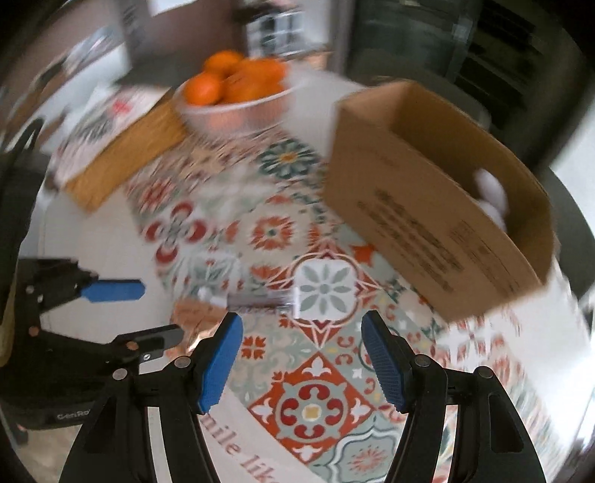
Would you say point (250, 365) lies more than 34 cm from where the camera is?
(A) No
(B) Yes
A
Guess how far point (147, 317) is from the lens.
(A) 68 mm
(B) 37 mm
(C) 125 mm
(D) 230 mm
D
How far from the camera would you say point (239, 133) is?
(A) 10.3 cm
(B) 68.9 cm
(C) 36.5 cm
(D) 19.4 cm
C
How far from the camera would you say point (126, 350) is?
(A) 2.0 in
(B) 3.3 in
B
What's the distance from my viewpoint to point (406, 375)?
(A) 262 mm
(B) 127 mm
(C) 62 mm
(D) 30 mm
C
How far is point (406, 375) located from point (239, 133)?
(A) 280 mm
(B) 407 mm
B
